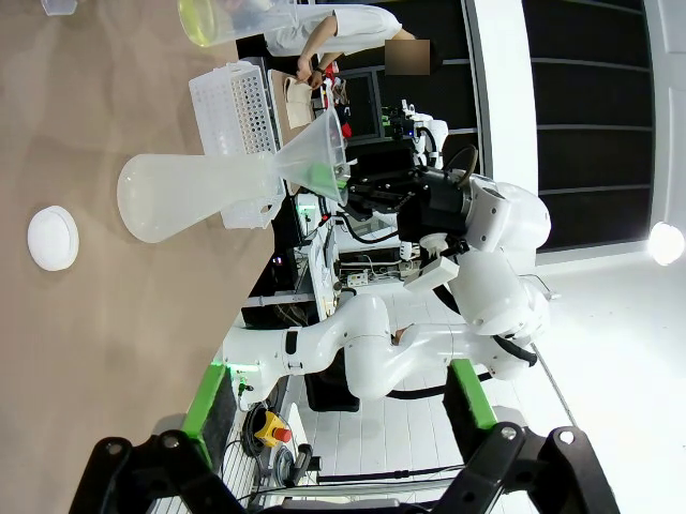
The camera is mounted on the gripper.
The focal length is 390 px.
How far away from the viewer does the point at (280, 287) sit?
114.3 inches

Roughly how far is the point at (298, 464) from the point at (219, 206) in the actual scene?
37.1 inches

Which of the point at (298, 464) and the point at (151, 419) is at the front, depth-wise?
the point at (151, 419)

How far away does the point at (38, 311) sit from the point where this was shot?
9.3 inches

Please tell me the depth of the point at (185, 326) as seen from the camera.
19.1 inches

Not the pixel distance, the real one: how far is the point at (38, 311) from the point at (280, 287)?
105.5 inches

